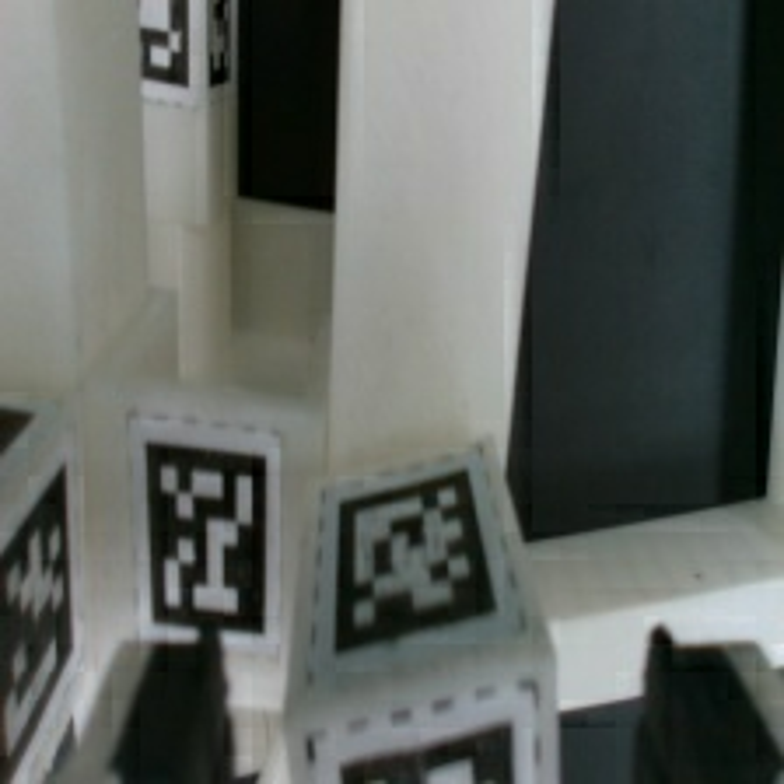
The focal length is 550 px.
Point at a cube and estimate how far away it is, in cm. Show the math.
Position in the image: (421, 652)
Opposite edges: (302, 614), (537, 614)
Span in the image = 537 - 302 = 235 px
Physical span ≈ 2.9 cm
Depth = focal length · physical span / span in the image = 550 · 2.9 / 235 = 6.8 cm
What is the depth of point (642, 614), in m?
0.18
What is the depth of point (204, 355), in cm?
17.5
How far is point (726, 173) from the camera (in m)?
0.19
